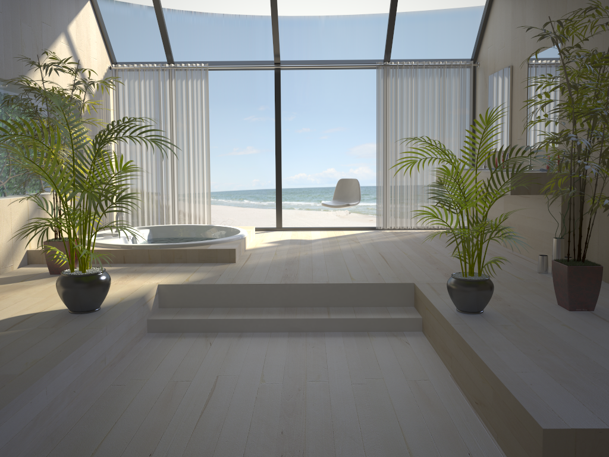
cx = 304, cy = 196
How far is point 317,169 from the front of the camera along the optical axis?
17.0m

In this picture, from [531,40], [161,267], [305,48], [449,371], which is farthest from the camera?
[305,48]

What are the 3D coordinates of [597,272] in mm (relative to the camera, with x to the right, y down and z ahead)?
(1654, 428, 2972)

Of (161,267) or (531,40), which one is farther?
(531,40)

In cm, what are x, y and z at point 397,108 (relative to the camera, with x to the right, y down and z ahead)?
(115, -110, 651)

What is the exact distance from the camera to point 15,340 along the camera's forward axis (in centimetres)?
258

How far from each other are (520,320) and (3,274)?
378cm

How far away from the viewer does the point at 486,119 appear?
276cm

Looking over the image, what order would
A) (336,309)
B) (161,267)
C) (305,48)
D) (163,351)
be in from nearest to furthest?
(163,351) → (336,309) → (161,267) → (305,48)

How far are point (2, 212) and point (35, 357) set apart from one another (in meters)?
2.31

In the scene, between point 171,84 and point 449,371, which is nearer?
point 449,371

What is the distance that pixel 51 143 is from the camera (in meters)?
2.94

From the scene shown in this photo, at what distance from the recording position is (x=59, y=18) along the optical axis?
206 inches

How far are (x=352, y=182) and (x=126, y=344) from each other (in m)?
3.81

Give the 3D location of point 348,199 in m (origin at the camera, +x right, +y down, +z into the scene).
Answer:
(0.54, 0.03, 6.38)

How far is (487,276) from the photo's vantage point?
2986mm

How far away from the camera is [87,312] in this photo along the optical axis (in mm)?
3043

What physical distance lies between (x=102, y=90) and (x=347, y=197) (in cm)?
311

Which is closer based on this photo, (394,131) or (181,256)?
(181,256)

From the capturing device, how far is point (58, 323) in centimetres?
286

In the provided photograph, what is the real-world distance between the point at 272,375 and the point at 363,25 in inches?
602

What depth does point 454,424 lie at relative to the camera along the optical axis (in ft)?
7.39

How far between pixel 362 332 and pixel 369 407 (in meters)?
1.09
